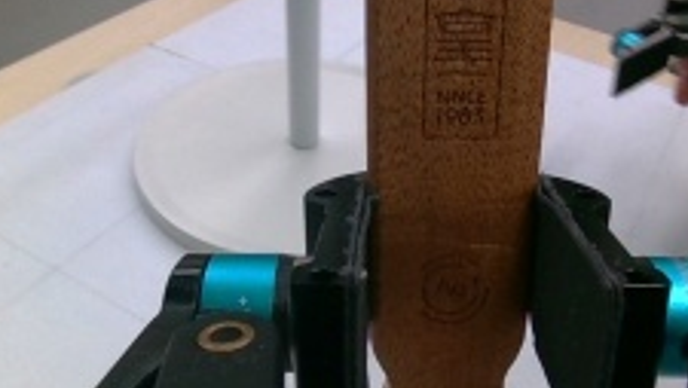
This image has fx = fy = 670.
The camera sees the spatula at column 457, row 166 at a depth of 9 cm.
Depth comparison of pixel column 460, row 41 and pixel column 668, row 236: the farther is pixel column 668, row 236.
From the lens, pixel column 506, row 117 is about 9 cm away.
For pixel column 582, row 50 versus pixel column 123, row 194, the deeper object is pixel column 582, row 50.
In terms of distance to the camera, between pixel column 145, row 172 and pixel column 429, row 22 the larger belongs to pixel column 145, row 172.
